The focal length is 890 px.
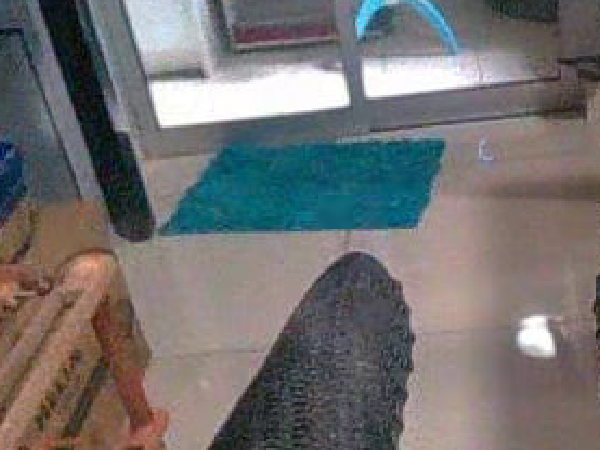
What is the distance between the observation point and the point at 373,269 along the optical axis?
0.342 feet

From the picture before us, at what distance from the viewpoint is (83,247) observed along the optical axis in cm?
119.0

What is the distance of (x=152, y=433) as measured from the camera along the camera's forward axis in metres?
0.858

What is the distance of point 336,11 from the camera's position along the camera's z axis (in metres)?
1.723

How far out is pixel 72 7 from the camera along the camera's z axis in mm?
1483

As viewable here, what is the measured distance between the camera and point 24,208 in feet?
3.699

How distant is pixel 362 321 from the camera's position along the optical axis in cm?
8.3

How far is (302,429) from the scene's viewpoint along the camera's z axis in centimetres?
6.8
